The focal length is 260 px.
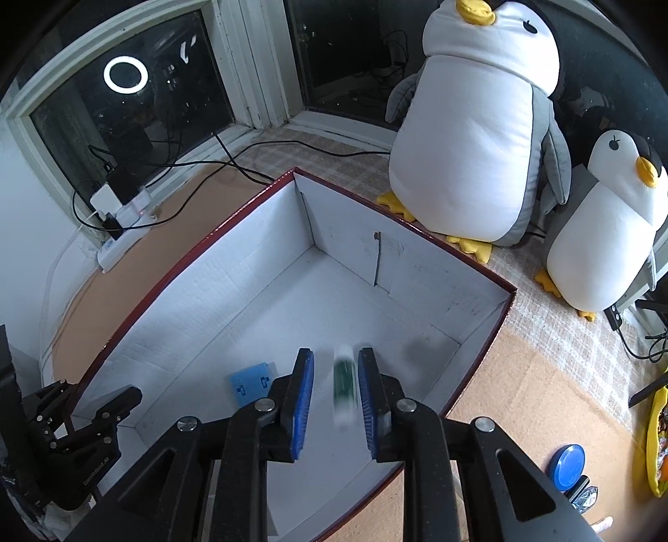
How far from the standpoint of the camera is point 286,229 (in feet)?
0.762

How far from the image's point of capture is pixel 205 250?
6.75 inches

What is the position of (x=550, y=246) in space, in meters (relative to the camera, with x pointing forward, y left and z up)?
(0.206, -0.235, 0.047)

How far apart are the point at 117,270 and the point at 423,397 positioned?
18.33 inches

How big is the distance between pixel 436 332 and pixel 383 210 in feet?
0.403

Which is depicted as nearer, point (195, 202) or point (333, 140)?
point (195, 202)

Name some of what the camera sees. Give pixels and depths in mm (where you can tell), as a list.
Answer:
- box [234, 304]: 235 mm
- blurred tube [345, 388]

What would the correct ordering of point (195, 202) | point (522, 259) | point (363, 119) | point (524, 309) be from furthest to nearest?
1. point (363, 119)
2. point (195, 202)
3. point (522, 259)
4. point (524, 309)

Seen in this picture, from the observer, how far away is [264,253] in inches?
9.00

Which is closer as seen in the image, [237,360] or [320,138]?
[237,360]

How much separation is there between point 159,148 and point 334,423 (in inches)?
21.51

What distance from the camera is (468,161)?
18.0 centimetres

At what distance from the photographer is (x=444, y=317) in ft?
0.660

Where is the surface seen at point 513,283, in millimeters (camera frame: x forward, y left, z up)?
(236, -197, 6)

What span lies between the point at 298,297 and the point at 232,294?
64 millimetres

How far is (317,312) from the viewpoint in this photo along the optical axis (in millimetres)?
240

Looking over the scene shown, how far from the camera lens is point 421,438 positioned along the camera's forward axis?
0.061m

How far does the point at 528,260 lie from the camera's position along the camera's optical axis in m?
0.248
